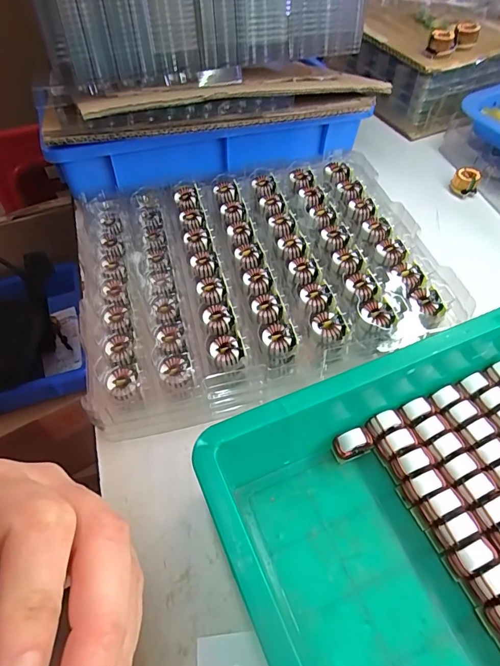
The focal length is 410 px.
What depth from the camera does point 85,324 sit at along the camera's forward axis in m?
0.331

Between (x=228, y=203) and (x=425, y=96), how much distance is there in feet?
1.072

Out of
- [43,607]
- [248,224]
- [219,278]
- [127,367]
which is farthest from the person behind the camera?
[248,224]

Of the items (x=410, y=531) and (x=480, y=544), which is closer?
(x=480, y=544)

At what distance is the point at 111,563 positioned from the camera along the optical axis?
0.379ft

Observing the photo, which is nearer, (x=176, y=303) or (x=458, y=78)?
(x=176, y=303)

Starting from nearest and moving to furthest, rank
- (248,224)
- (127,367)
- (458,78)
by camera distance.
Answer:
(127,367) → (248,224) → (458,78)

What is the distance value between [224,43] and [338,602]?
1.573 feet

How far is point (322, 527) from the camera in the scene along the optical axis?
0.895 ft

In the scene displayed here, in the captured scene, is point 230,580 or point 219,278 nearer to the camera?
point 230,580

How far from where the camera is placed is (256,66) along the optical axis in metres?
0.426

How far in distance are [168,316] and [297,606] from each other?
8.95 inches

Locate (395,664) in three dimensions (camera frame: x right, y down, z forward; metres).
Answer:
(0.082, 0.186, 0.230)

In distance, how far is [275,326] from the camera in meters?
0.320

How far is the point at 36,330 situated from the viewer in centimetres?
61.5

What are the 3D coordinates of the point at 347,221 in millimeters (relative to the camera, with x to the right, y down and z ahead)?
(94, -107, 393)

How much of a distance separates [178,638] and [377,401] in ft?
0.626

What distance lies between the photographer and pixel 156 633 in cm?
24.5

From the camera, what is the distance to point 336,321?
319mm

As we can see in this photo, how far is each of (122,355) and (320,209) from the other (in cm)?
23.4

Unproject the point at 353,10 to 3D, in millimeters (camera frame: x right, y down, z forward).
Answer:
(106, -330, 418)

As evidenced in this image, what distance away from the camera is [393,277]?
0.346 meters

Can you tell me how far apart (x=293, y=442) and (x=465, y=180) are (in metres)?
0.388
